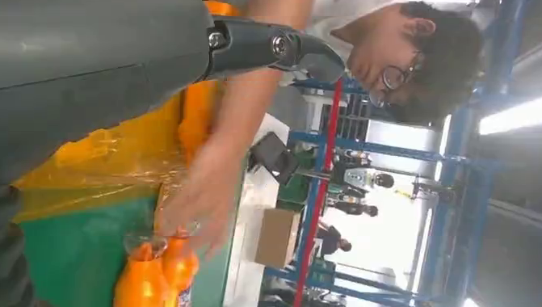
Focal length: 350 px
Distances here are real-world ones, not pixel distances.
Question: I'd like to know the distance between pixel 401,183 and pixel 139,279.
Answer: 365 centimetres or so.

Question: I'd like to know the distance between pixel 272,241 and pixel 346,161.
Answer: 261 centimetres or so.

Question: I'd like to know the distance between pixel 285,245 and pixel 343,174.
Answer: 255 centimetres or so.

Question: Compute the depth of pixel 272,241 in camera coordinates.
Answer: Approximately 130 centimetres.

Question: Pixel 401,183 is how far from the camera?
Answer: Around 375 centimetres.

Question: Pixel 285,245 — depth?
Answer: It's roughly 130 centimetres from the lens.

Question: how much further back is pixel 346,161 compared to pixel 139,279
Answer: Pixel 346,161 is farther by 331 centimetres.

